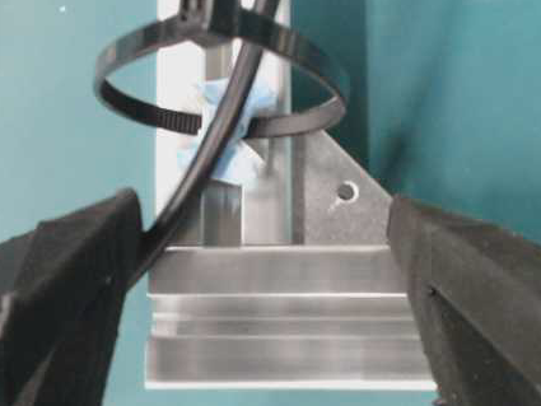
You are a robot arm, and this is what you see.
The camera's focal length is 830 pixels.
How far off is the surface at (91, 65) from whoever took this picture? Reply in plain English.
I'd say 210mm.

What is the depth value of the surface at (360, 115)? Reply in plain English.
Close to 208mm.

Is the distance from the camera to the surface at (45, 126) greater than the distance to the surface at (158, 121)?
yes

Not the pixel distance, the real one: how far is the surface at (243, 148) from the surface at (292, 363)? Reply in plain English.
Approximately 45mm.

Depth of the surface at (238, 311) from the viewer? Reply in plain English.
Roughly 173mm.

